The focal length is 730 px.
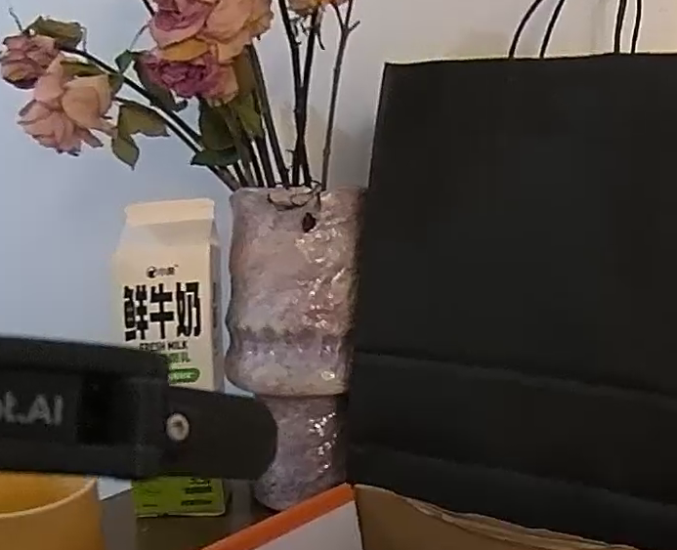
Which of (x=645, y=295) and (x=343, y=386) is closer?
(x=645, y=295)

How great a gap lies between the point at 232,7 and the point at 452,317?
249mm

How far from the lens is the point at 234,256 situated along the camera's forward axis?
0.54 metres

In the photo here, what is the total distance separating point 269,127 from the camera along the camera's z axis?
20.51 inches

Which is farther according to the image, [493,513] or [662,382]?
[493,513]

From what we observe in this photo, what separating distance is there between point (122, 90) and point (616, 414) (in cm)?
45.5

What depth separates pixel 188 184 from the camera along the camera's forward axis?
73.5 centimetres

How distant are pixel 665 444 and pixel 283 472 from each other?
283mm

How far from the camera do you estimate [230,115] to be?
51.8 centimetres

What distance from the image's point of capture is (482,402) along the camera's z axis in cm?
44.0

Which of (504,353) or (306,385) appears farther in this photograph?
(306,385)

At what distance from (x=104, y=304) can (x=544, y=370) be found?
1.857 feet

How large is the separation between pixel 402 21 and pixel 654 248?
0.32 metres

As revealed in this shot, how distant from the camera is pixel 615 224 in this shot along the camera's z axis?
39.0 cm

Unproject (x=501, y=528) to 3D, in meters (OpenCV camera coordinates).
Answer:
(0.078, 0.121, 0.328)

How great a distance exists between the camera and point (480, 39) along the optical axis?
55.7 cm

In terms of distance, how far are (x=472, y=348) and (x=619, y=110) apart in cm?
17.1

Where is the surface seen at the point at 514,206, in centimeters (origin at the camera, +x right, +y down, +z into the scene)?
(10.3, -4.3, 43.0)

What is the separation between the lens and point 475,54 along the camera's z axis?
22.01 inches

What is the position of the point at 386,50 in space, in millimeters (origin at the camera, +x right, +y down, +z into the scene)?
(33, -194, 602)

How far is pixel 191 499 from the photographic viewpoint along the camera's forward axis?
526 millimetres

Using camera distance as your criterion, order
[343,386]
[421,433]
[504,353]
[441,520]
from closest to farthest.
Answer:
[441,520] < [504,353] < [421,433] < [343,386]

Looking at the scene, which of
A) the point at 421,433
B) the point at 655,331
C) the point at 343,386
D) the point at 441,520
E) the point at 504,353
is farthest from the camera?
the point at 343,386
